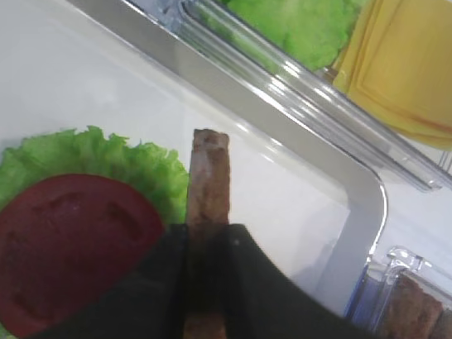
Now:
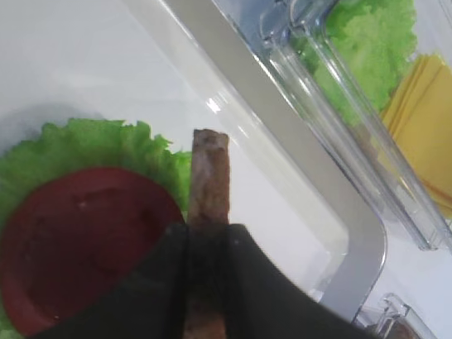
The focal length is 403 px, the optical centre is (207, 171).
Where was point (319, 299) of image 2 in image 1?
[326, 264]
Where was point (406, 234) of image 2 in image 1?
[400, 178]
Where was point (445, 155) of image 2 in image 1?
[432, 82]
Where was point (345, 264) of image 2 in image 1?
[349, 223]
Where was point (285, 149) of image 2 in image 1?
[246, 119]
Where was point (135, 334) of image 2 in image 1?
on the gripper
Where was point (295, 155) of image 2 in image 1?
[258, 122]
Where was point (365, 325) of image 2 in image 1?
[372, 283]
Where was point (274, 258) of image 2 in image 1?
[261, 232]
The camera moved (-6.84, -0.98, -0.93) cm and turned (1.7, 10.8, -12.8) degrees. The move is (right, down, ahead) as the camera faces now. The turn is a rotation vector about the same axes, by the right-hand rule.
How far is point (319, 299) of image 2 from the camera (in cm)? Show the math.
Match in image 1: (326, 264)
Lens distortion: small
Corrected for the turn = (326, 264) rotated by (-1.7, -10.8, 12.8) degrees = (224, 289)
Disparity in x = 224 - 319 = -95 px
Pixels from centre = 224 - 207 = 17 px
Depth = (focal length * move right - pixels from centre * move ahead) / disparity = (403 * (-6.84) - 17 * (-0.93)) / (-95) = (-2756.52 - (-15.81)) / (-95) = -2740.71 / (-95) = 28.8 cm
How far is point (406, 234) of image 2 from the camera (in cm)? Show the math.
Match in image 1: (400, 178)
Lens distortion: small
Corrected for the turn = (400, 178) rotated by (-1.7, -10.8, 12.8) degrees = (307, 221)
Disparity in x = 307 - 406 = -99 px
Pixels from centre = 307 - 207 = 100 px
Depth = (focal length * move right - pixels from centre * move ahead) / disparity = (403 * (-6.84) - 100 * (-0.93)) / (-99) = (-2756.52 - (-93)) / (-99) = -2663.52 / (-99) = 26.9 cm
